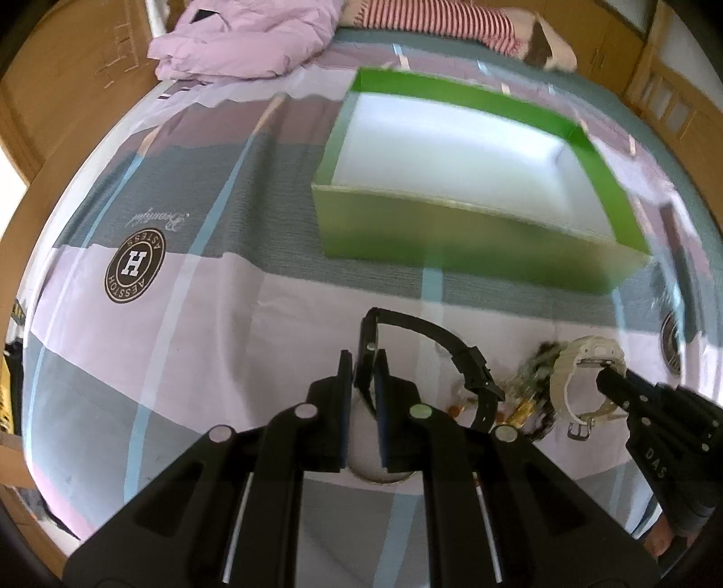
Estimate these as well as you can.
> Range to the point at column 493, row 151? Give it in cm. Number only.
27.7
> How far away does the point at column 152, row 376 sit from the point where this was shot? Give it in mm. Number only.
160
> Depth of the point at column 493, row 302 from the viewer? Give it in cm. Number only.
19.4
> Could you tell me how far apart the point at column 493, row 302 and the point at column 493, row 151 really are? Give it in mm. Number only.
201
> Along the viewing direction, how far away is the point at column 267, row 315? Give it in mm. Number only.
185
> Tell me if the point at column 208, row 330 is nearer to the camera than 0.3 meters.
yep
